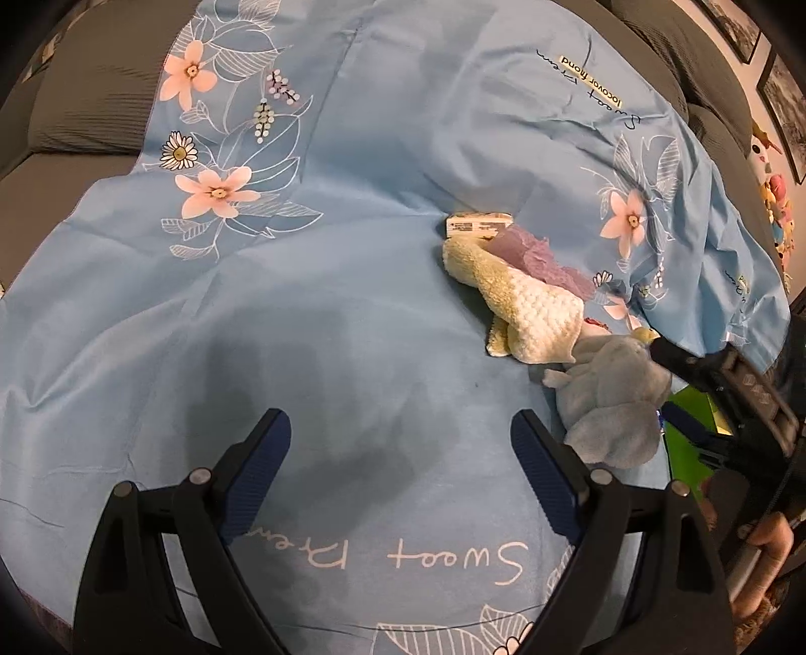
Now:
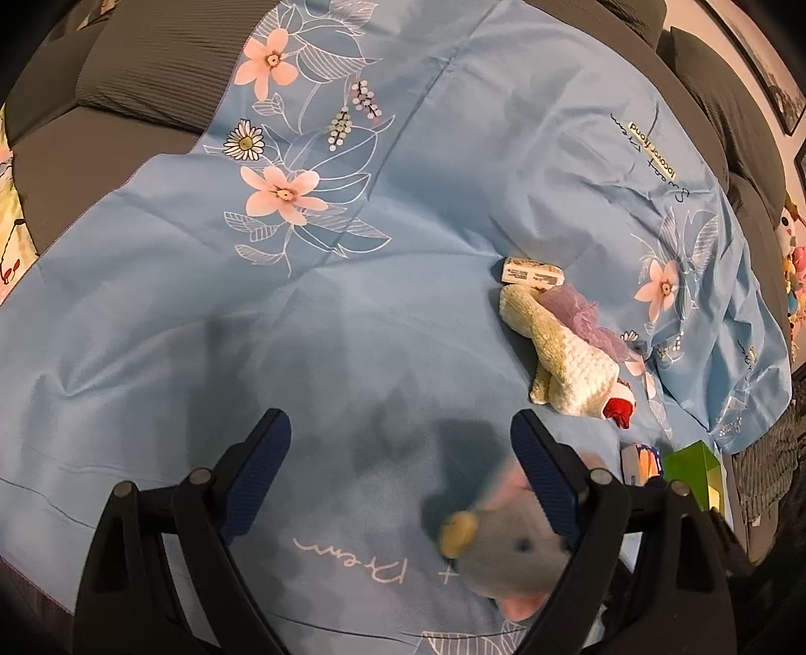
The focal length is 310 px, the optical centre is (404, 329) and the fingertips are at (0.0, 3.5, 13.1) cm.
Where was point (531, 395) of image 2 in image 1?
[488, 348]
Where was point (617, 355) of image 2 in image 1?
[581, 291]
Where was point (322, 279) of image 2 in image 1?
[243, 260]
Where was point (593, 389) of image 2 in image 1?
[556, 330]
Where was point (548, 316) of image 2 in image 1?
[492, 259]
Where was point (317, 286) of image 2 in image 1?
[238, 267]
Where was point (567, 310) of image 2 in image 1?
[517, 252]
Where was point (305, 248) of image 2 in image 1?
[234, 236]
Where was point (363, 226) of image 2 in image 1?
[294, 207]
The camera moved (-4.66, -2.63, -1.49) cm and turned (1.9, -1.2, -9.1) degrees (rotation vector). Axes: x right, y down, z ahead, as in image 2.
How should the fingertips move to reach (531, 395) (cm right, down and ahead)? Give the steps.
Same point in image 1: (488, 348)
Lens distortion: too large to triangulate
Depth ≈ 26.5 cm
Right of the camera ≈ 11.8 cm
Down from the camera ≈ 6.1 cm
From the fingertips = (right, down, depth) - fingertips = (11.8, 6.1, 26.5) - (0.0, 3.5, 13.1) = (11.8, 2.6, 13.4) cm
Between the fingers? no
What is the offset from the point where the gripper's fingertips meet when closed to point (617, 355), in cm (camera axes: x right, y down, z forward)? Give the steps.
Same point in image 1: (581, 291)
Lens distortion: too large to triangulate
Depth ≈ 26.1 cm
Right of the camera ≈ 21.8 cm
Down from the camera ≈ 2.6 cm
From the fingertips = (right, down, depth) - fingertips = (21.8, 2.6, 26.1) - (0.0, 3.5, 13.1) = (21.8, -0.9, 13.0) cm
Between the fingers? no
